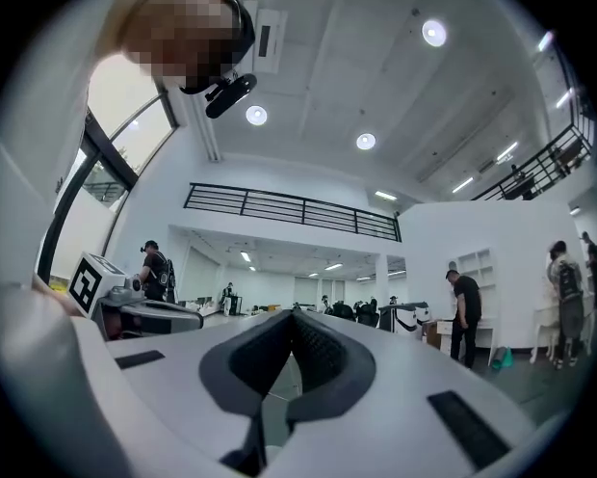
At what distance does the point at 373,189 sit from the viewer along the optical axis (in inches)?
217.53

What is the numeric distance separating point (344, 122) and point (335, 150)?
1033 millimetres

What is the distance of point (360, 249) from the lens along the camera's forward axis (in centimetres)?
340.6

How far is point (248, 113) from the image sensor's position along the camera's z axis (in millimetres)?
2636

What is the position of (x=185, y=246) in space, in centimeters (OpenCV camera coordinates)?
(-311.6, 20.1, 339.7)

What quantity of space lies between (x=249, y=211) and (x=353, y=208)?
9.199 ft

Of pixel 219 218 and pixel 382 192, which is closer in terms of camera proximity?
pixel 219 218

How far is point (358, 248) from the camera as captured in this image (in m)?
3.41

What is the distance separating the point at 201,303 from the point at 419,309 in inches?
274.34

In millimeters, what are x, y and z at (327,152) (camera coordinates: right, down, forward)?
(978, -2846, 4345)

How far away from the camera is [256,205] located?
342.2 centimetres

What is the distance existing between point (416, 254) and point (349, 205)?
2.29 m

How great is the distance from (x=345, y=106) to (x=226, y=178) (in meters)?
3.79

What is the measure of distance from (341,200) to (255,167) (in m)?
2.68

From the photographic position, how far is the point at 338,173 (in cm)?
423.6

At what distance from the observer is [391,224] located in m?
4.21

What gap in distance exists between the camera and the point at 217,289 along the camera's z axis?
20.808 ft

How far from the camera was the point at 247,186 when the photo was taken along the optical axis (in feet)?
11.67

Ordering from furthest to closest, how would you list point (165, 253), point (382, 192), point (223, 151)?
point (382, 192)
point (223, 151)
point (165, 253)

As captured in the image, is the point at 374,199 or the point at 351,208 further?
the point at 374,199

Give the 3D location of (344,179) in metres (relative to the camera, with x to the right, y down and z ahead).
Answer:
(1.499, -1.935, 4.450)

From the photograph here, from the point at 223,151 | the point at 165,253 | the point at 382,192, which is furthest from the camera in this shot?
the point at 382,192
